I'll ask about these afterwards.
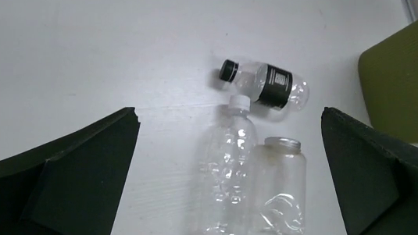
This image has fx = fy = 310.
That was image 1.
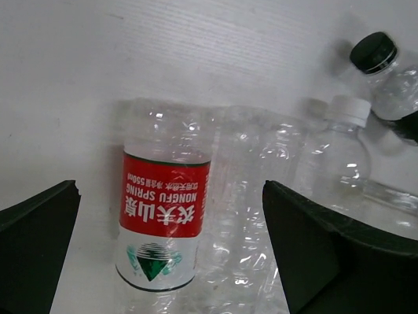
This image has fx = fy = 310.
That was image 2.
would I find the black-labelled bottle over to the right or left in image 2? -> Right.
